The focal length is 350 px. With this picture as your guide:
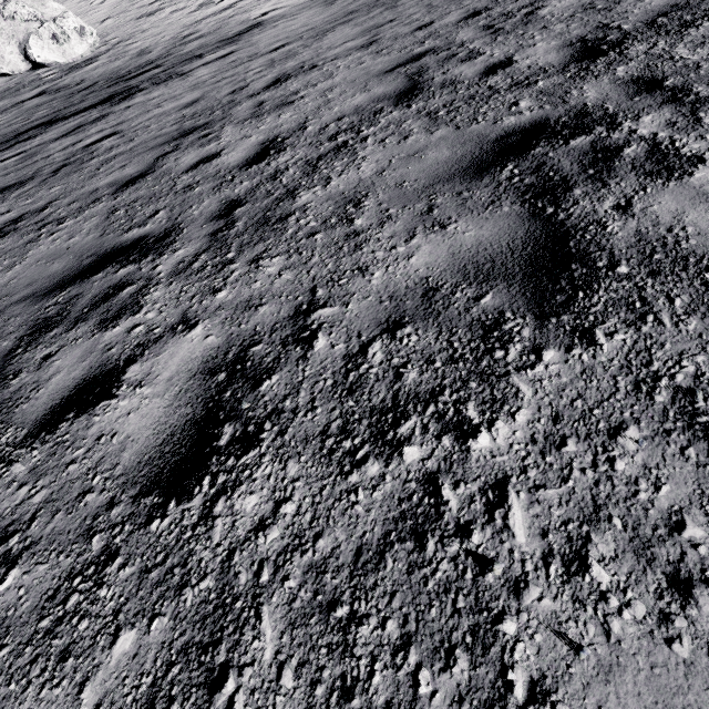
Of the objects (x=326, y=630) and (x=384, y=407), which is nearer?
(x=326, y=630)

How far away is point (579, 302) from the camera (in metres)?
1.83

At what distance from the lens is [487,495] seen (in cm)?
134

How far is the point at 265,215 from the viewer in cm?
338

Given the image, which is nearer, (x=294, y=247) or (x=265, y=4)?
(x=294, y=247)

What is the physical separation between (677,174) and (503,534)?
2617 mm

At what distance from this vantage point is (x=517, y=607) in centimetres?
111

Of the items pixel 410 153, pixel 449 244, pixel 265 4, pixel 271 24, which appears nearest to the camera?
pixel 449 244

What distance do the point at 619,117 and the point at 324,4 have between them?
17157 mm

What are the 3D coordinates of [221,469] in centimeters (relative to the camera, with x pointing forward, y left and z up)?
(168, 63, -54)

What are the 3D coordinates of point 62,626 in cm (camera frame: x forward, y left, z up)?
(139, 114, -106)

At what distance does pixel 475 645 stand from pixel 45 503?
2053 mm

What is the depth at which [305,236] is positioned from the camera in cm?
295

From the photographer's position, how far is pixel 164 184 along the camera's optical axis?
15.7 ft

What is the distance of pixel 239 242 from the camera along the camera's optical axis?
3.15m

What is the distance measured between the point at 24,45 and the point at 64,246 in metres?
22.5

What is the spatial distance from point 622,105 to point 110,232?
17.4ft

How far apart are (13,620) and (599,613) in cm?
218

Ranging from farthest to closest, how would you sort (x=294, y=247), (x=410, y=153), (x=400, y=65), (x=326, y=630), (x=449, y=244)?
(x=400, y=65)
(x=410, y=153)
(x=294, y=247)
(x=449, y=244)
(x=326, y=630)

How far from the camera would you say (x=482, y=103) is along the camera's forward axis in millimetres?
3930

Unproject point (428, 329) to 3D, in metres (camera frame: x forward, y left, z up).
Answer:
(1.96, -0.41, 0.14)

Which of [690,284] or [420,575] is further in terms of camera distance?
[690,284]

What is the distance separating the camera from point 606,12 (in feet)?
16.2
